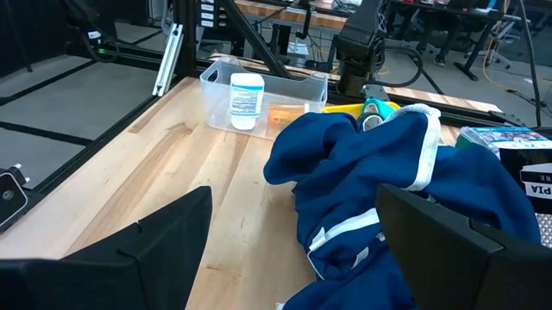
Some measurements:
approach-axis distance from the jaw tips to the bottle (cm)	33.0
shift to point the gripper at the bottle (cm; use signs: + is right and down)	(-5.3, -1.0)
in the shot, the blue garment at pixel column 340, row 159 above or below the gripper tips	above
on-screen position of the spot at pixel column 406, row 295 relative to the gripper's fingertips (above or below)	below
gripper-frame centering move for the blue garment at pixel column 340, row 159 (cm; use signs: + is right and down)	(+4.1, +2.7)
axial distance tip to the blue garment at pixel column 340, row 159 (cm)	11.2
